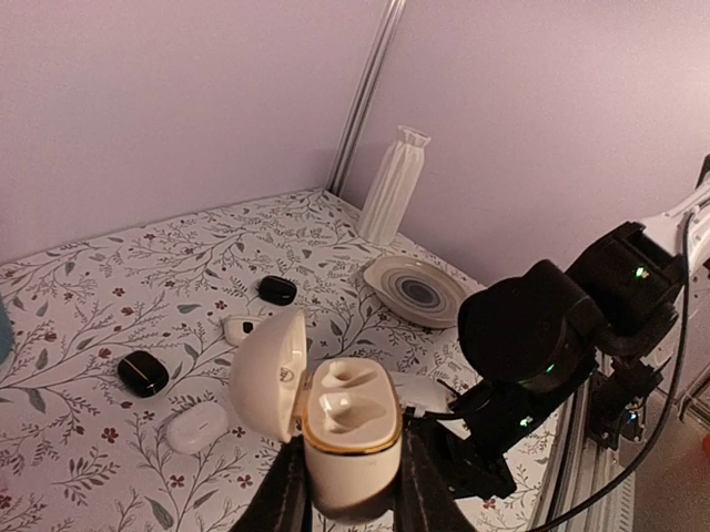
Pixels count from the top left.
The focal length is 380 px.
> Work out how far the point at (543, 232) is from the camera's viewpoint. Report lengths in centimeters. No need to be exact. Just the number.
72
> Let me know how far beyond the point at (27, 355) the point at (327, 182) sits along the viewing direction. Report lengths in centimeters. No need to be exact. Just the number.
67
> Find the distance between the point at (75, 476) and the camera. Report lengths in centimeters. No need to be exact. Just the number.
23
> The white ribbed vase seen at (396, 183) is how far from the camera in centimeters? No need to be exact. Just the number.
71
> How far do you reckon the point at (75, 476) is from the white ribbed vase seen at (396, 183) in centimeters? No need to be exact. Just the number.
67
